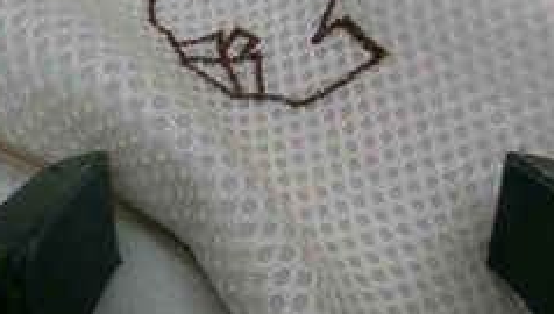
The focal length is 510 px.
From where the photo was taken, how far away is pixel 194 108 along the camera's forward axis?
0.095 meters

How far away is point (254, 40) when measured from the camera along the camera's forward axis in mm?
126

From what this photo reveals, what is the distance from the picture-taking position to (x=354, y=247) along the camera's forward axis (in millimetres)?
94

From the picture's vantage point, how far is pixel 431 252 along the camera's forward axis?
9.3cm

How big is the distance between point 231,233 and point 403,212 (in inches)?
1.32

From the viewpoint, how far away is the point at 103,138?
9.2 cm

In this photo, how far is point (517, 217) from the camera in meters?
0.083

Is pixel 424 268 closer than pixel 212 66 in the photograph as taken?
Yes

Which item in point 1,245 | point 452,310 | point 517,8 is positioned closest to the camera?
point 1,245

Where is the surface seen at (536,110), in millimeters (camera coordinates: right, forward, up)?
(51, 100, 9)

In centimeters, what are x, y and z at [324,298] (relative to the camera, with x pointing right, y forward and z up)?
(0.8, 8.4, -2.4)

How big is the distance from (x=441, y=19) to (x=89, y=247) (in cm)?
9.0

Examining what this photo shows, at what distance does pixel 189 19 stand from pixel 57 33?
4.2 cm

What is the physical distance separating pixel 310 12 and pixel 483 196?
61mm

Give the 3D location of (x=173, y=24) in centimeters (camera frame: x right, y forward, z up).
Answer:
(-2.6, 12.8, 3.4)

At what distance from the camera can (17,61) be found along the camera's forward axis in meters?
0.093

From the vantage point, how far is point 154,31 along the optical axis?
12.5cm

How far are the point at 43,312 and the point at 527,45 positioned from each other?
4.16 inches

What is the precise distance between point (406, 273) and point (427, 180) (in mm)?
19

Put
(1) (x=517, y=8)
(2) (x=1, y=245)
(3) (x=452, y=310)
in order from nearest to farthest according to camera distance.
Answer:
(2) (x=1, y=245)
(3) (x=452, y=310)
(1) (x=517, y=8)

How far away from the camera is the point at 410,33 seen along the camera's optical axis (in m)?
0.119

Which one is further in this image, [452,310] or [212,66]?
[212,66]

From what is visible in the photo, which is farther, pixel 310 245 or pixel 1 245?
pixel 310 245
